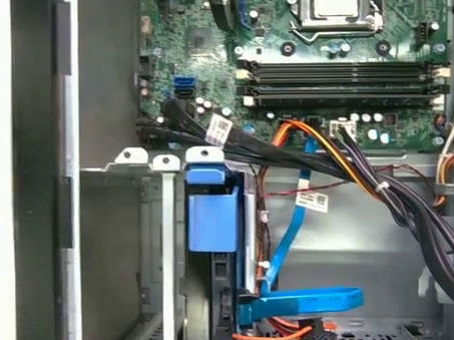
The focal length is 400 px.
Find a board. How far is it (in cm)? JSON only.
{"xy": [182, 43], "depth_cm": 32.4}
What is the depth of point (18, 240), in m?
0.172
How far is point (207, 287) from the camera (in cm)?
19.1
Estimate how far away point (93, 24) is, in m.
0.236
